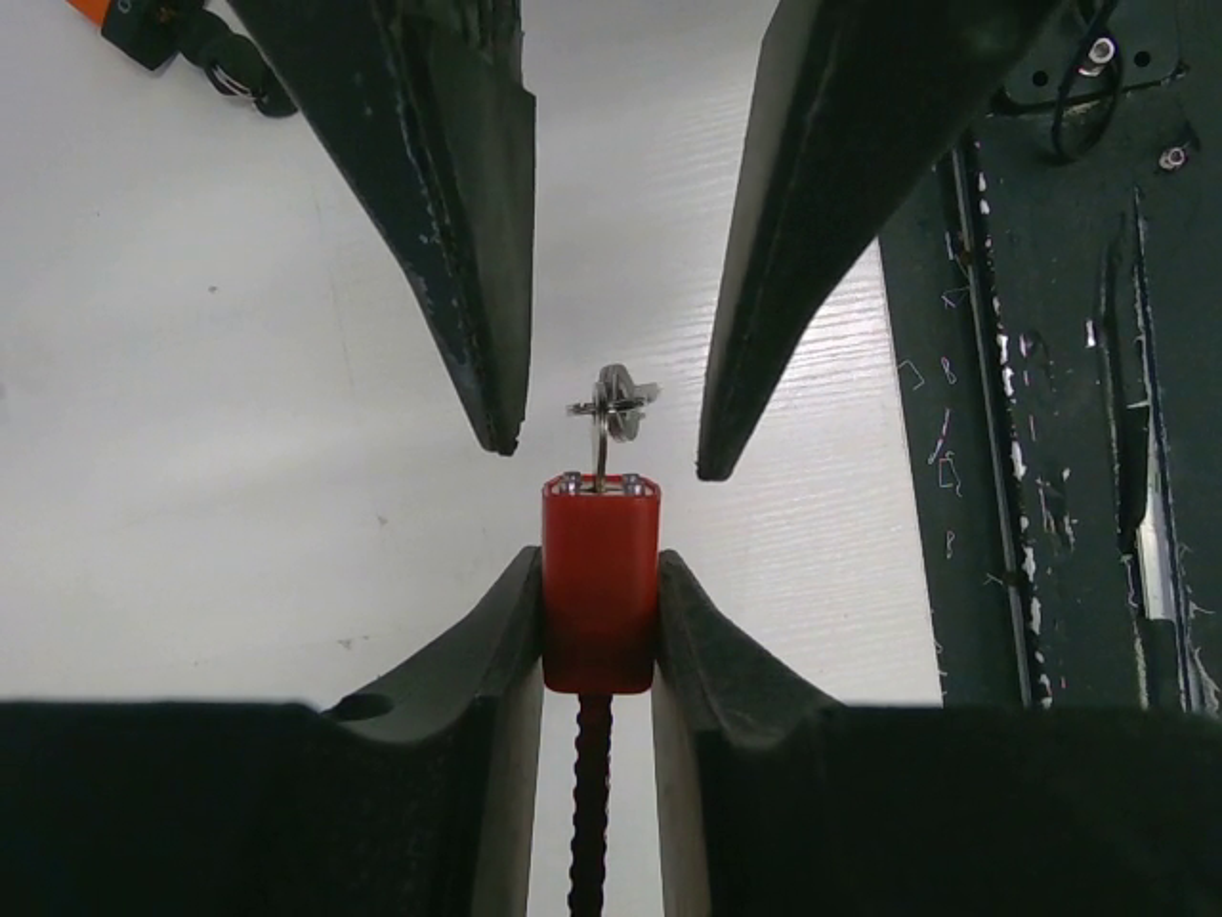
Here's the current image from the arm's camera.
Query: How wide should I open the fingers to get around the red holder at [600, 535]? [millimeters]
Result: 17 mm
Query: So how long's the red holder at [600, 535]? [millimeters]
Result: 31 mm
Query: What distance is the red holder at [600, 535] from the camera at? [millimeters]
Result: 111 mm
